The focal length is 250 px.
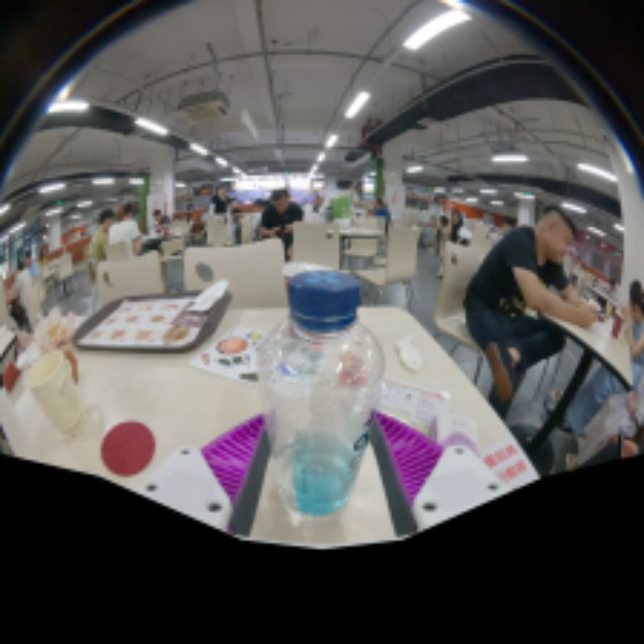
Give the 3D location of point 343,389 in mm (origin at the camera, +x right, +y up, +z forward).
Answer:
(8, -27, 97)

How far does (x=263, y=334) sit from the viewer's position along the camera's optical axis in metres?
0.472

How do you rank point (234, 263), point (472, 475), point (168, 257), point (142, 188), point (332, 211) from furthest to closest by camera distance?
point (142, 188) → point (168, 257) → point (332, 211) → point (234, 263) → point (472, 475)

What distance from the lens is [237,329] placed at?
487 mm

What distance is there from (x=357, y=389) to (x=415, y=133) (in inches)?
259.41

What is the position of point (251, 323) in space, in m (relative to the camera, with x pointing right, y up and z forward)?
(-0.151, -0.006, 0.514)

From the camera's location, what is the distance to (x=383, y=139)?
4782mm

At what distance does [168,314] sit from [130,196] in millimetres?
7436

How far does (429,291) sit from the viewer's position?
3.154 metres

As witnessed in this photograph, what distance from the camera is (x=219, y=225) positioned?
10.237 feet

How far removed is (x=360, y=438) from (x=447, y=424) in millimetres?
195

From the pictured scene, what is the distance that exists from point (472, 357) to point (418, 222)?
525.8 cm

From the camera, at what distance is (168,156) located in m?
4.675

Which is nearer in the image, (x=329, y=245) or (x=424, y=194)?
(x=329, y=245)

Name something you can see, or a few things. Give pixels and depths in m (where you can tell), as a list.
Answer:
- dark tray [150, 320]: 0.491 m
- clear plastic water bottle [320, 403]
- clear cup-like container [50, 389]

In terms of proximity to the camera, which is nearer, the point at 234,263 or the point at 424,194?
the point at 234,263

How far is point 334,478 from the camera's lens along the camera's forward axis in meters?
0.123

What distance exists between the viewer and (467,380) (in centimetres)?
35.6
